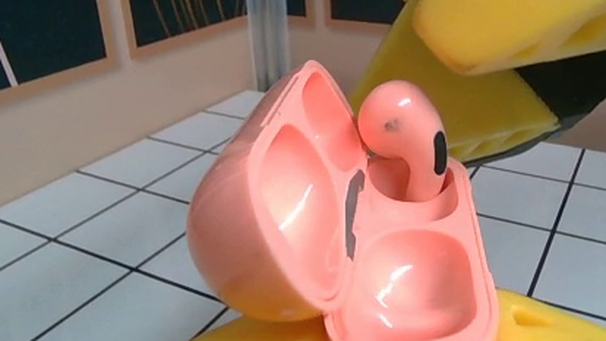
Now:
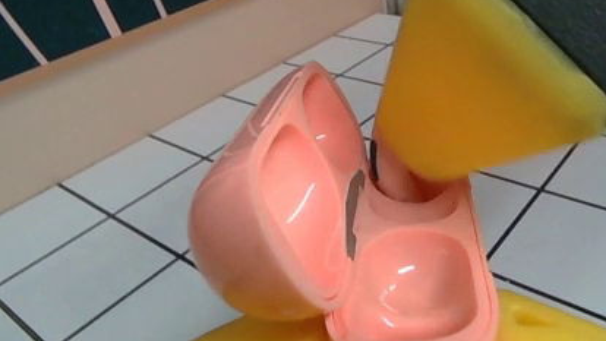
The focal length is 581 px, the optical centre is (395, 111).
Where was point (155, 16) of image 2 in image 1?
[4, 84]
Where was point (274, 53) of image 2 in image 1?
[137, 127]
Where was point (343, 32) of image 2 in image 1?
[211, 108]
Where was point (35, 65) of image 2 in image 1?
out of view
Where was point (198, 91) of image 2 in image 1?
[47, 166]
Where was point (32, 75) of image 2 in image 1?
out of view
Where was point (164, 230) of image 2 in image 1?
out of view
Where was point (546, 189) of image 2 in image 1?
hidden
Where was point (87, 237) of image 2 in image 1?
out of view
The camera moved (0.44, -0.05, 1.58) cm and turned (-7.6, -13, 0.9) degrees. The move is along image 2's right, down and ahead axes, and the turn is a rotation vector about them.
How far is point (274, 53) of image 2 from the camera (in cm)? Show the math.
Same point in image 1: (137, 127)
Lens distortion: small
With the camera's turn undone = (137, 127) rotated by (7.6, 13, -0.9) degrees = (282, 54)
Parallax in x = 282 - 274 = 8 px, too small to triangulate
Depth ~ 73.7 cm
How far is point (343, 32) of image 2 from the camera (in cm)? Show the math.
Same point in image 1: (211, 108)
Lens distortion: small
With the camera's turn undone = (211, 108) rotated by (7.6, 13, -0.9) degrees = (347, 34)
Parallax in x = 347 - 343 = 4 px, too small to triangulate
Depth ~ 82.5 cm
